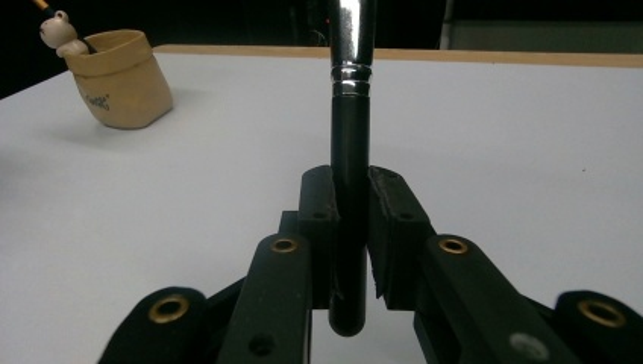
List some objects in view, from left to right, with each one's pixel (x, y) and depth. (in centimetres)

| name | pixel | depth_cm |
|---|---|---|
| pencil with figurine topper | [56, 31] | 28.4 |
| beige fabric pouch | [123, 85] | 30.1 |

